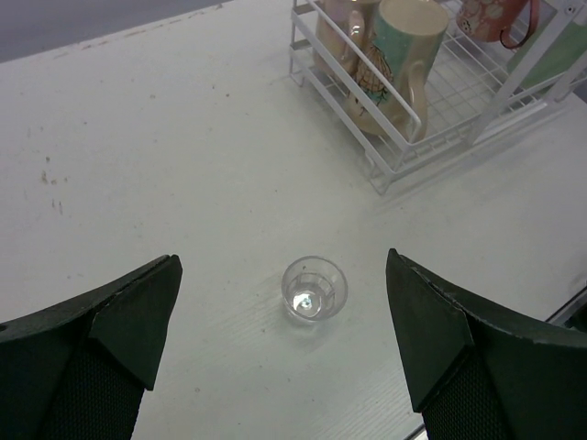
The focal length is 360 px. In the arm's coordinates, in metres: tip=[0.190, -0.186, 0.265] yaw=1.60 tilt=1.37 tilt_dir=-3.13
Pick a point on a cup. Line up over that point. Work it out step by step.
Cup: pixel (315, 288)
Where the gripper would land: (269, 370)
Gap right in the picture ~ 0.048 m
Gap up in the picture ~ 0.088 m
Picture right, in the arm's axes = (cos(yaw), sin(yaw)) = (cos(1.60), sin(1.60)) = (-0.029, 1.000)
Picture up, in the arm's axes = (-sin(yaw), cos(yaw)) = (-1.000, -0.029)
Move = gap right * picture right + gap up * picture up = 0.048 * (-0.029, 1.000) + 0.088 * (-1.000, -0.029) = (-0.089, 0.045) m
Target = tip + move = (0.190, -0.186) + (-0.089, 0.045) = (0.101, -0.141) m
Distance to move = sqrt((-0.089)**2 + 0.045**2) = 0.100 m
Lined up already (within 0.02 m)? 0.100 >= 0.02, so no
